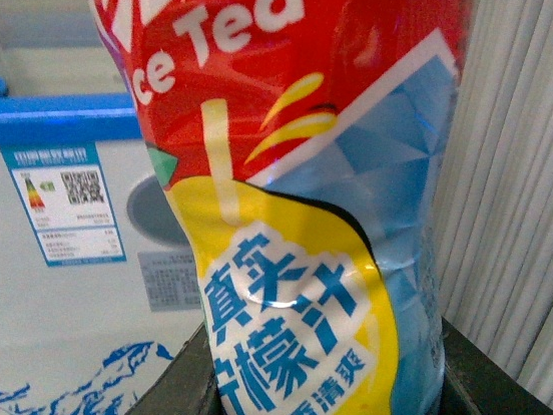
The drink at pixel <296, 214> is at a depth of 0.060 m.
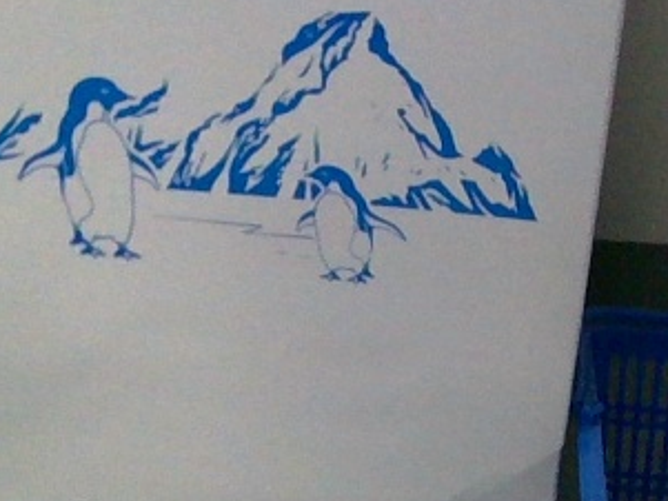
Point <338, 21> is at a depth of 0.533 m.
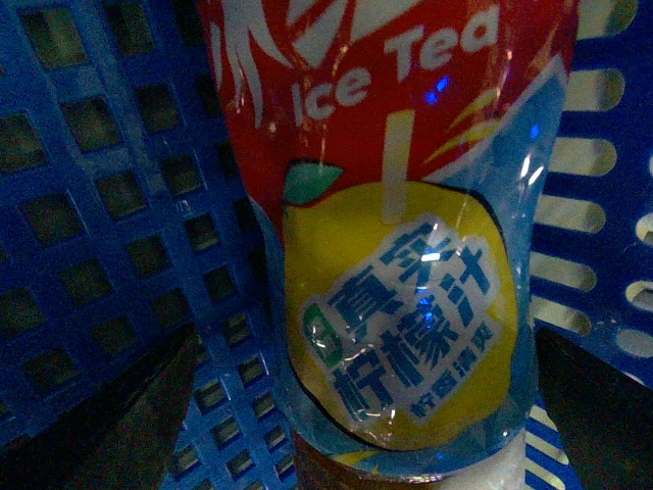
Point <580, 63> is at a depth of 0.082 m.
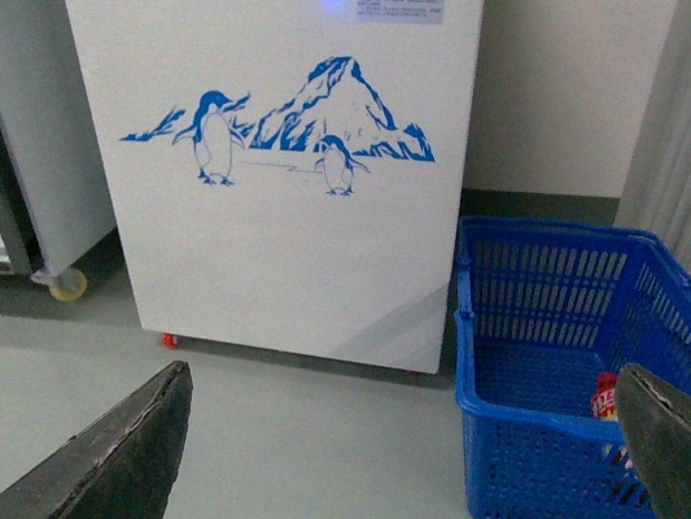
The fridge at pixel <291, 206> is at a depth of 0.720 m.
